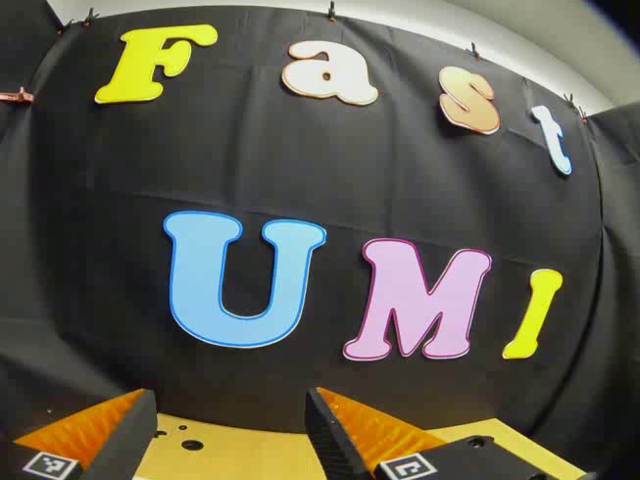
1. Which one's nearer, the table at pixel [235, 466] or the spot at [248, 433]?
The table at pixel [235, 466].
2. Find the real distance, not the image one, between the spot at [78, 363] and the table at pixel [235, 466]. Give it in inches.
20.0 inches.
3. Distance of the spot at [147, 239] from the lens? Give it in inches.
23.5 inches.
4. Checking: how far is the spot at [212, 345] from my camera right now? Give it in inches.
24.6 inches.
